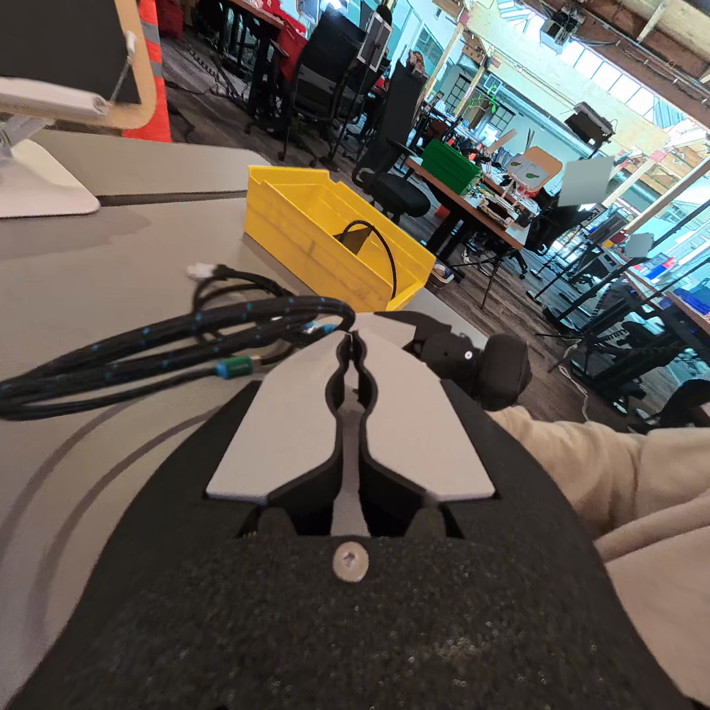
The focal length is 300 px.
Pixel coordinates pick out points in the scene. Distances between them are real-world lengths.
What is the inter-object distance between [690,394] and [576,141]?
4.932 metres

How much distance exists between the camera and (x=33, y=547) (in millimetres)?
184

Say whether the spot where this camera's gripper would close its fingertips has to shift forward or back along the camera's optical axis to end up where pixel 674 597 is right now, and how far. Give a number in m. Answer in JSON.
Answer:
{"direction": "forward", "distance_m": 0.106}

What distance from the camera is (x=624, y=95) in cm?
482.2

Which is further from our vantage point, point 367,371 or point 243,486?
point 367,371

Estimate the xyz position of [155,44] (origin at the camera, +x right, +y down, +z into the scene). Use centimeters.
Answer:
(-89.3, -139.4, 133.6)

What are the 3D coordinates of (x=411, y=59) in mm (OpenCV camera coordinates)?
(656, -3436, 3466)

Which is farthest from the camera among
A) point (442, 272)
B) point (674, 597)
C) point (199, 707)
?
point (442, 272)

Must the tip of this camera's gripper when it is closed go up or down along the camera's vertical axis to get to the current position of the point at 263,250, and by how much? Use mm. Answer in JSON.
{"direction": "up", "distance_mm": 165}

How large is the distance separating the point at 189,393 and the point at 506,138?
294.3cm

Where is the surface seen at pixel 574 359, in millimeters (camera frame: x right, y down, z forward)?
(2125, 45, 2888)

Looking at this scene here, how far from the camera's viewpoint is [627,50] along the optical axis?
15.055 feet

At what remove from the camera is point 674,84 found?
450.6cm

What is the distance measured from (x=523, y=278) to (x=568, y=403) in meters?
2.398

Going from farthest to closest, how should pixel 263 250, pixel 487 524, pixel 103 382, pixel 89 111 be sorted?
pixel 263 250
pixel 89 111
pixel 103 382
pixel 487 524

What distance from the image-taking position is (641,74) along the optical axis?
461.8cm

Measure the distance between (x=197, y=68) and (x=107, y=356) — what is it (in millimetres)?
4597

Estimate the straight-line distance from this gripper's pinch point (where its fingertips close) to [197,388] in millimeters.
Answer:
222

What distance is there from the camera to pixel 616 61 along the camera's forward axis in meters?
4.688

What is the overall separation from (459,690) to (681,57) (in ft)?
25.067

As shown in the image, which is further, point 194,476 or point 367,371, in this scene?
point 367,371

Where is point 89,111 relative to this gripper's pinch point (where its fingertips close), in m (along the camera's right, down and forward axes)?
(-0.252, -0.223, 0.141)

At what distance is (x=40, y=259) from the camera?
0.304 metres

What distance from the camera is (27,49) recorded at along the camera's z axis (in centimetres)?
24.9

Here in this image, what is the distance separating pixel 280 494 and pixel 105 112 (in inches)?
16.60

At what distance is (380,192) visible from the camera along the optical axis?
2.014 m
